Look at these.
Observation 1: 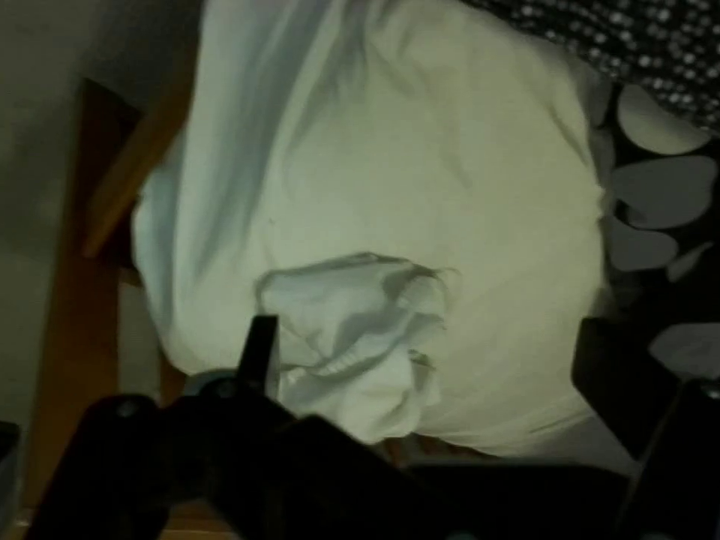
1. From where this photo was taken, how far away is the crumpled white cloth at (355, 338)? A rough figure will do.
19 inches
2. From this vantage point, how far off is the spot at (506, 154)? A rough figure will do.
20 inches
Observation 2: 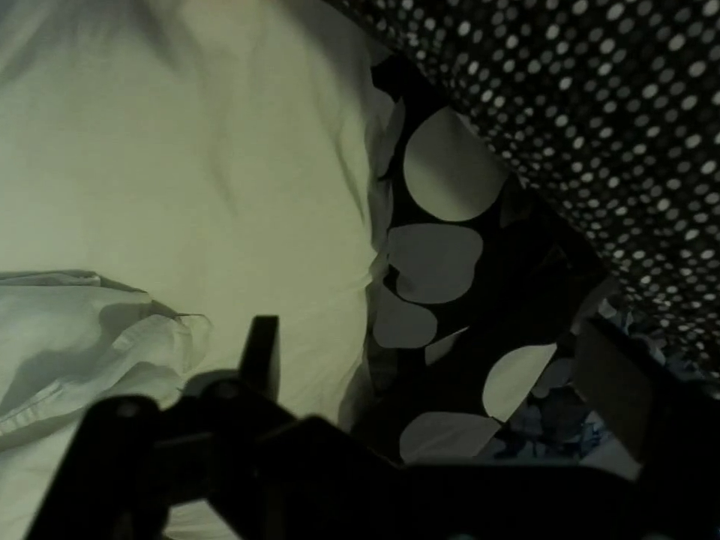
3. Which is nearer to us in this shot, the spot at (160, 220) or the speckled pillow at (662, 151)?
the speckled pillow at (662, 151)
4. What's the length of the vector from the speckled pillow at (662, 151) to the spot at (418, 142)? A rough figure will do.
9 inches
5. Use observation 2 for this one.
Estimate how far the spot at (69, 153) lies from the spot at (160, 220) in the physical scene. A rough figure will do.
3 inches
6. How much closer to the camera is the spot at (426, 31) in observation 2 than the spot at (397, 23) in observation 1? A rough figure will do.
9 inches
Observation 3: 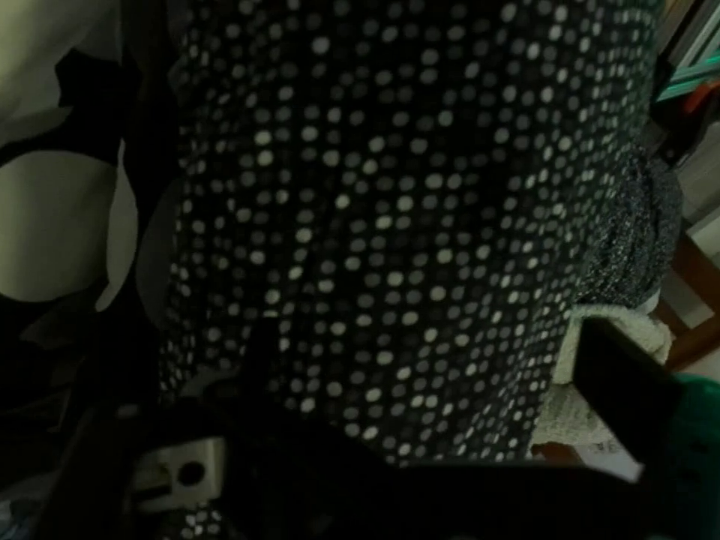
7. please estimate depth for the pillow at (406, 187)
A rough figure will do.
7 inches
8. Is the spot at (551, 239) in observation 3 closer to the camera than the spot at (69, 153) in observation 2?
yes
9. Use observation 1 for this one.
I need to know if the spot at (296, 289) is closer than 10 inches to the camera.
no
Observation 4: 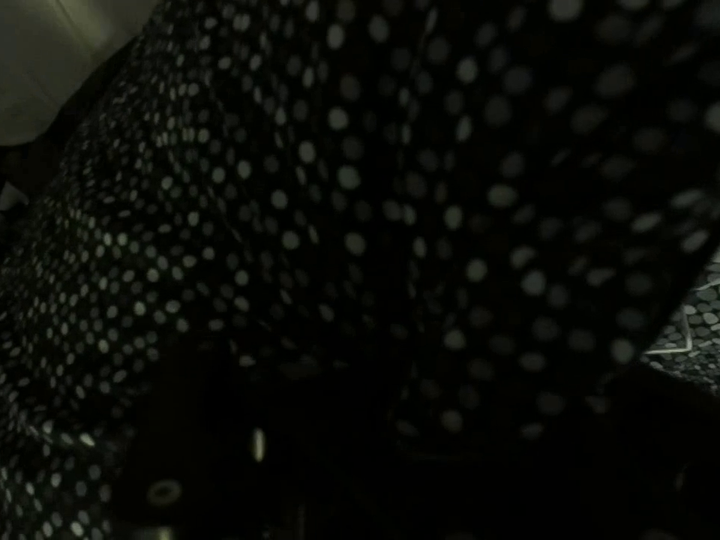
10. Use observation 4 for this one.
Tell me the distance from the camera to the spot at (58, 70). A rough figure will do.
23 inches
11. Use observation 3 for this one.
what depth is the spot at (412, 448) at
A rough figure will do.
8 inches
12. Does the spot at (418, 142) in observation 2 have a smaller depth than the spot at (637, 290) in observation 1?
yes
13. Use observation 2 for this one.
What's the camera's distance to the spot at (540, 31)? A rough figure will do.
8 inches
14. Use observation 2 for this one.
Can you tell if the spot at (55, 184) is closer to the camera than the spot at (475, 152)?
yes
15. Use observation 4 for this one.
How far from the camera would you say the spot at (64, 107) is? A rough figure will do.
24 inches
